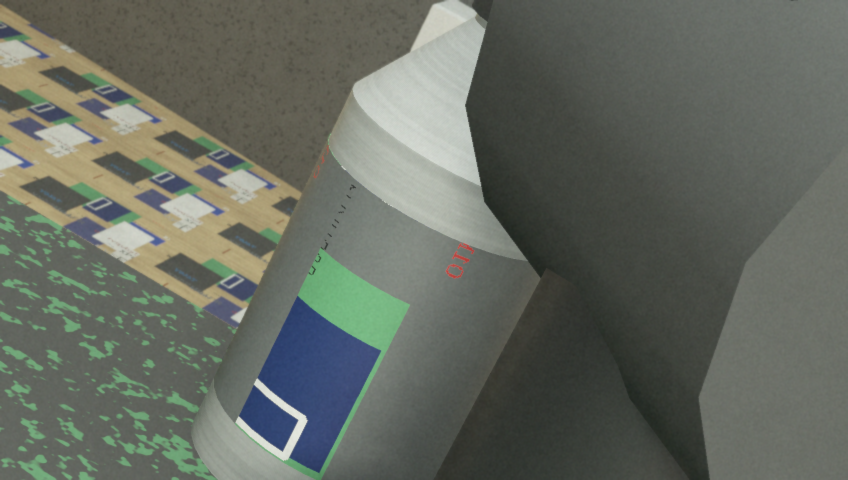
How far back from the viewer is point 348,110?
17.61 inches

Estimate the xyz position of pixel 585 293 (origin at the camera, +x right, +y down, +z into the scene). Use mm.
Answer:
(29, 9, 329)

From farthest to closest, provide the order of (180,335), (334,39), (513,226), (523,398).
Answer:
(334,39)
(180,335)
(513,226)
(523,398)

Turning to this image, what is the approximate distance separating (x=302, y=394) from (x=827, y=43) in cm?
19.7

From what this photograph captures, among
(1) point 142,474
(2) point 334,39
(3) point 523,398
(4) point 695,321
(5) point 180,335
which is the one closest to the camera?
(4) point 695,321

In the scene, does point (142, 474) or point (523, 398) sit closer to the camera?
point (523, 398)

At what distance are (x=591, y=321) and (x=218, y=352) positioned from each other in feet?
0.720

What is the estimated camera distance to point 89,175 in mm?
2606

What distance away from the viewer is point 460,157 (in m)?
0.428

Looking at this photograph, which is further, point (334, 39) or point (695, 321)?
point (334, 39)

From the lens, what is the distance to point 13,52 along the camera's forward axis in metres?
2.923

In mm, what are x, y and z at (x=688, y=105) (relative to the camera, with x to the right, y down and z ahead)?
(43, -22, 301)

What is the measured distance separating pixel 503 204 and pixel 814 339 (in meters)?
0.100

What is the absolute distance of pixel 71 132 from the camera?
2725mm

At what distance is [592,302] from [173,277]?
212.6cm

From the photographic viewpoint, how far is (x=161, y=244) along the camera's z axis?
98.49 inches

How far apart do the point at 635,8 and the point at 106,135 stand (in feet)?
8.232

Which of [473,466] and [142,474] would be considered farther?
[142,474]

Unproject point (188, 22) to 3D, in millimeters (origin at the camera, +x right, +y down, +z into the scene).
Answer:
(-379, -350, 2980)

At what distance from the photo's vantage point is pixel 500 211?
375 millimetres

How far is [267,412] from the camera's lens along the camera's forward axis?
0.454 meters

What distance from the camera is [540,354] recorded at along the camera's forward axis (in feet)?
1.109

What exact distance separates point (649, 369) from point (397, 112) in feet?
0.483
